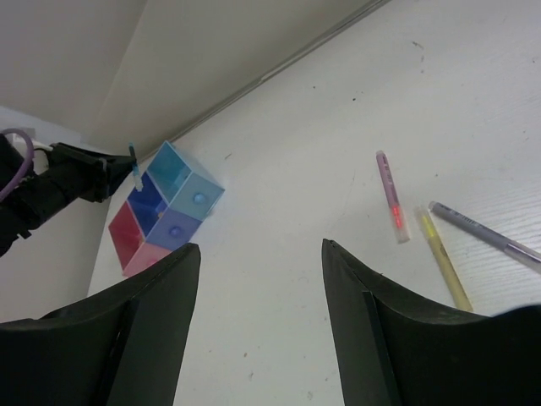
**Suppose a caption reads 'the thin grey pen seen at (513,249) appears on the right side of the yellow pen seen at (427,226)'. Is the caption in error?
Options: no | yes**
no

**In a pixel editor, which arrow, right or left, would you hold to drag a marker placed on the yellow pen seen at (427,226) over to the thin grey pen seen at (513,249)?
Options: right | left**
right

**To push the lilac pen seen at (397,215) out of the shot without it ever being centred, should the camera turn left or right?
Options: left | right**
left

